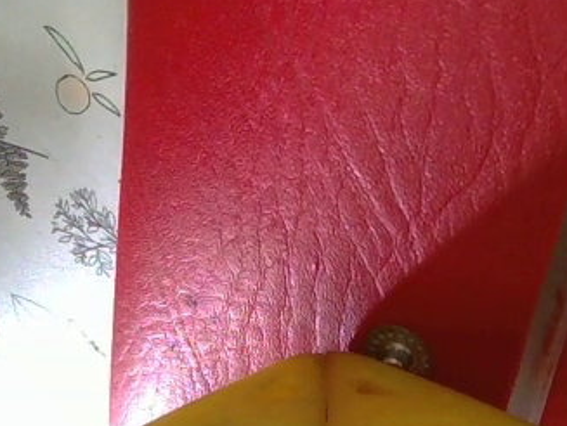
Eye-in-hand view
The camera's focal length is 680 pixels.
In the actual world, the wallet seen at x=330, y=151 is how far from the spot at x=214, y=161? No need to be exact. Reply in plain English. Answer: The actual distance between the wallet seen at x=330, y=151 and the spot at x=214, y=161 is close to 2cm.
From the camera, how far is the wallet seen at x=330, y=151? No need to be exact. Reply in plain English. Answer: Measured from the camera, the wallet seen at x=330, y=151 is 9cm away.
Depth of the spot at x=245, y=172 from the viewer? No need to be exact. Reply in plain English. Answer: The range from the camera to the spot at x=245, y=172 is 10cm.
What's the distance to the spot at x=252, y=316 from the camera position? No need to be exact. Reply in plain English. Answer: The range from the camera to the spot at x=252, y=316 is 11cm.
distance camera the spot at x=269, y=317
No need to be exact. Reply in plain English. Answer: The spot at x=269, y=317 is at a depth of 11cm.
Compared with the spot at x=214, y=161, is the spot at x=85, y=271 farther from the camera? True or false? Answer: true
